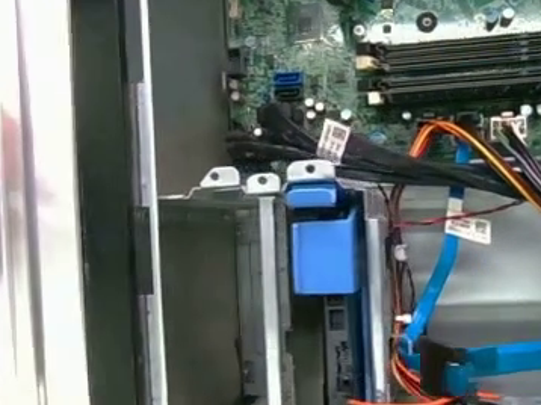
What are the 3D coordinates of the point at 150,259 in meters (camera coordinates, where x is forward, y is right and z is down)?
(0.219, -0.043, 0.021)

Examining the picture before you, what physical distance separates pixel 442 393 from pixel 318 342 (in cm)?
5.0

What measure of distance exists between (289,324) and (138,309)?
55mm

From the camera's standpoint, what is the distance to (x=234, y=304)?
1.214ft

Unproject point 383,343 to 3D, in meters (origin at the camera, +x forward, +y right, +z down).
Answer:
(0.218, 0.042, 0.053)

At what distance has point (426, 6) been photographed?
1.130 feet

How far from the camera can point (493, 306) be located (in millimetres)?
345

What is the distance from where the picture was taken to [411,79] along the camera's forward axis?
338 millimetres

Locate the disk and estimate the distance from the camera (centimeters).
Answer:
[327,260], 21.3 centimeters

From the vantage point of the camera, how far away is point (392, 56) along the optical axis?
0.341 m

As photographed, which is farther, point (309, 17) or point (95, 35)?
point (309, 17)

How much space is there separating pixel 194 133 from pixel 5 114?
0.214m

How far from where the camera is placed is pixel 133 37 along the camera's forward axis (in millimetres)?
223

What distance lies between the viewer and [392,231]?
288mm

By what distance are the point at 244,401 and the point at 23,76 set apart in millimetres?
272

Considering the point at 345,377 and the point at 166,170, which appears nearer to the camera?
the point at 345,377

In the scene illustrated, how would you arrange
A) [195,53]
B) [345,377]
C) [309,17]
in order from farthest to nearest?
[309,17] → [195,53] → [345,377]

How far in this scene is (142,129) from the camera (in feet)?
0.728
